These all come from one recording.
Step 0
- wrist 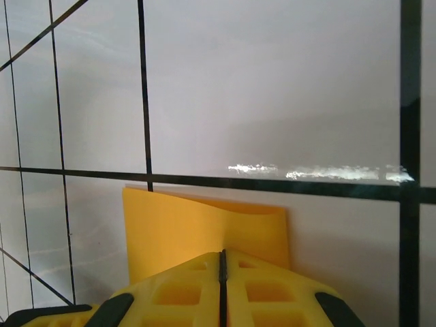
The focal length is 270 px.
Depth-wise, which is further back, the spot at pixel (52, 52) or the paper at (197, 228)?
My answer is the spot at pixel (52, 52).
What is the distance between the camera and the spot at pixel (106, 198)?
Maybe 6.0 in.
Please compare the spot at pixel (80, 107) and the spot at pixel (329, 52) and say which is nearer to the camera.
The spot at pixel (329, 52) is nearer the lens.
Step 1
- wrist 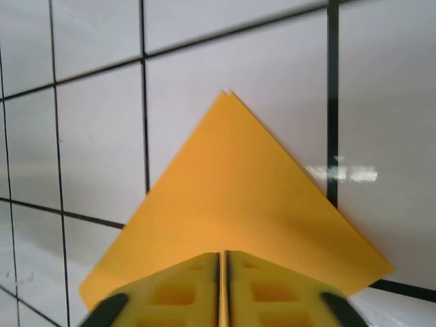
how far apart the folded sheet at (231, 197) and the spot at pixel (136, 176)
I'd say 2.6 in.
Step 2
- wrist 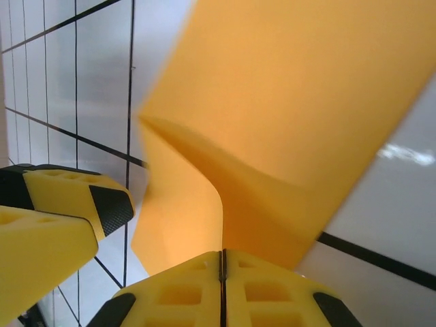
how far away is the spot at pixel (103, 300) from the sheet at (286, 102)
About 9.0 in.
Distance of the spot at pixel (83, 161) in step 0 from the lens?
It's roughly 6.6 in from the lens.
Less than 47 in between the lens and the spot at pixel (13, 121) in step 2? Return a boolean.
true
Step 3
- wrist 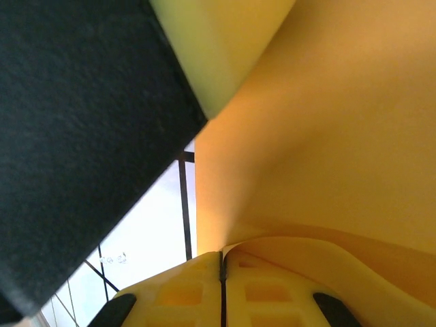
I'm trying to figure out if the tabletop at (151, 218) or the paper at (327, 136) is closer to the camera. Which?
The paper is closer to the camera.
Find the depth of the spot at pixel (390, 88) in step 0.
Roughly 2.5 in.
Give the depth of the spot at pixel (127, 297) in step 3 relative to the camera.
Its depth is about 2.4 in.
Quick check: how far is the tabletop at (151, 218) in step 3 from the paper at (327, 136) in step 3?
They're about 3.7 in apart.
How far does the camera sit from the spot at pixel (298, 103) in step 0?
I'd estimate 3.1 in.
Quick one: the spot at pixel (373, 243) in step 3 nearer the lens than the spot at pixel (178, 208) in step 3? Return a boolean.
true
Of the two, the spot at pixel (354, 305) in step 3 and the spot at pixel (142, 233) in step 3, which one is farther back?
Probably the spot at pixel (142, 233) in step 3.
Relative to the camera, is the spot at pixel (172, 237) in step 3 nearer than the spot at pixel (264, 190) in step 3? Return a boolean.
false
